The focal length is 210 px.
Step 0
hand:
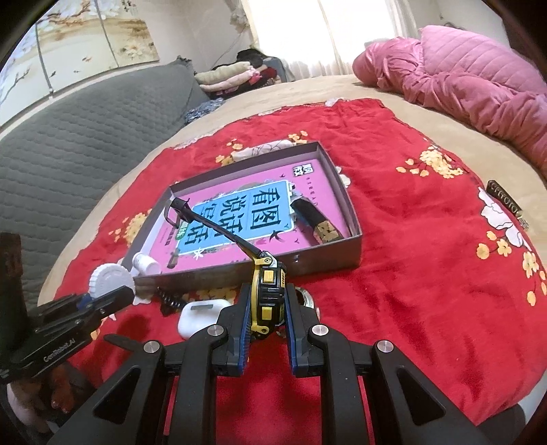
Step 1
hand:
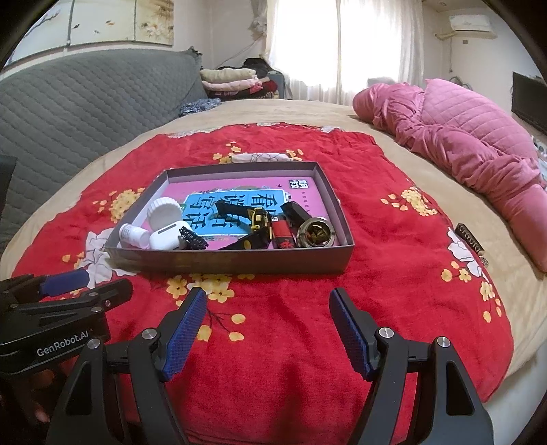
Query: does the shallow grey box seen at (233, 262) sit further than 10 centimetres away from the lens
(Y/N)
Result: Y
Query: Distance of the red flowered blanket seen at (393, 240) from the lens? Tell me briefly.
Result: About 26.6 centimetres.
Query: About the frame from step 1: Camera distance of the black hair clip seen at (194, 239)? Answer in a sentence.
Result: The black hair clip seen at (194, 239) sits about 23.2 centimetres away.
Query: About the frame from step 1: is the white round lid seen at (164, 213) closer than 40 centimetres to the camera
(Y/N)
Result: Y
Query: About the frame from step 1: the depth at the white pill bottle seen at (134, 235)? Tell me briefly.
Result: About 23.4 centimetres from the camera.
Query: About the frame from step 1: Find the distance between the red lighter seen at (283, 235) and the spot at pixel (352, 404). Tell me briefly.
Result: About 19.3 centimetres apart.
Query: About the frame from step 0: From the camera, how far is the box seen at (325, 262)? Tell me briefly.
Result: Depth: 18.4 centimetres.
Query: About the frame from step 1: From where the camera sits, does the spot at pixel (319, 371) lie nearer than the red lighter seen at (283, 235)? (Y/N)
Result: Y
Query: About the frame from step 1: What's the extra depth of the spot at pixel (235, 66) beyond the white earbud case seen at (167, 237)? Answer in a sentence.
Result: The gap is 180.7 centimetres.
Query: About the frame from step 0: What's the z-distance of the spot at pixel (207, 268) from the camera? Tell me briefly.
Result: 19.3 centimetres or so.
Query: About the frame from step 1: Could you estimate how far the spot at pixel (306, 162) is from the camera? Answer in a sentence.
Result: The camera is 37.4 centimetres from the spot at pixel (306, 162).
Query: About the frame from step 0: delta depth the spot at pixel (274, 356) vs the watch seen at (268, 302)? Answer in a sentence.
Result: I'd say 4.9 centimetres.
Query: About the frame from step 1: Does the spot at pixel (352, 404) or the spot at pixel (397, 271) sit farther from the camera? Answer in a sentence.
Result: That's the spot at pixel (397, 271).
